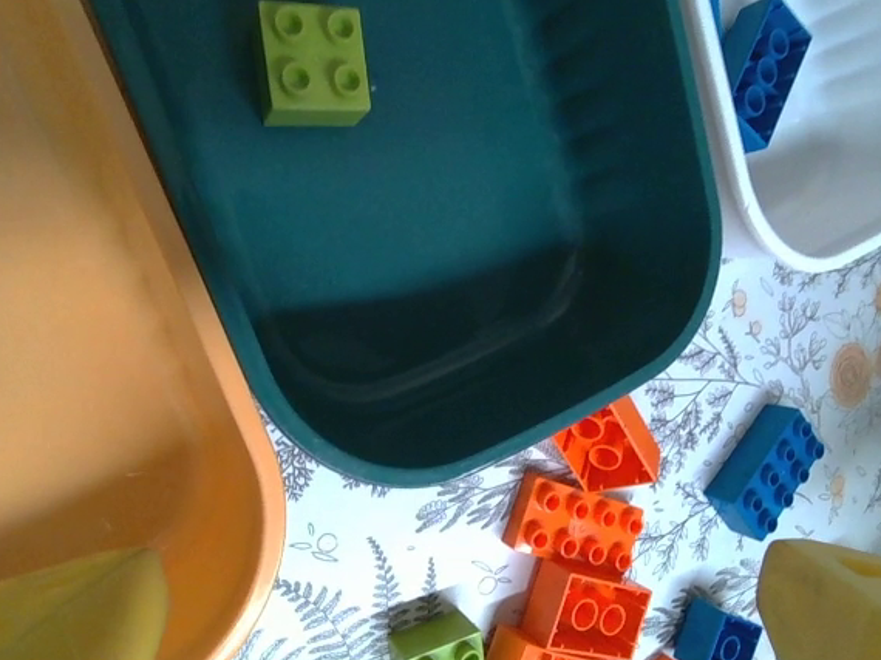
Q1. If the picture were mirrored horizontally, on which side of the lime brick at 311,64 would the orange lego at 609,449 show up, right or left?
A1. left

Q2. A guess about which side of the orange lego at 609,449 the lime brick at 311,64 is on turned out incorrect. Which side was guessed, right or left?
A2. right

Q3. Scanning the photo from top to bottom, which of the orange lego at 609,449 or the lime brick at 311,64 would you reach last?
A3. the orange lego

